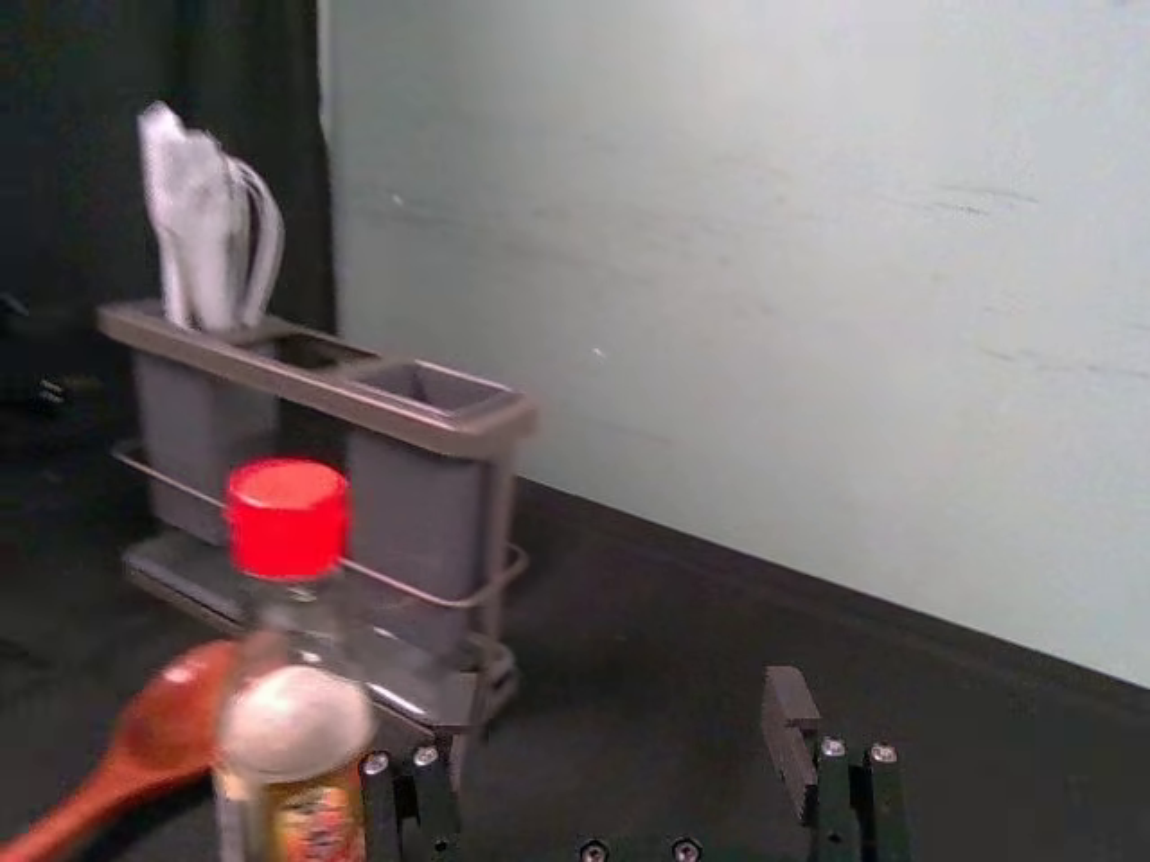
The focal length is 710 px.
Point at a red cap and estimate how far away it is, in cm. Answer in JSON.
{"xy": [284, 501], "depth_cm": 17.8}
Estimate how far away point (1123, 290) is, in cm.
61.2
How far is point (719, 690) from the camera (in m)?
0.39
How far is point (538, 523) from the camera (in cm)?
53.6
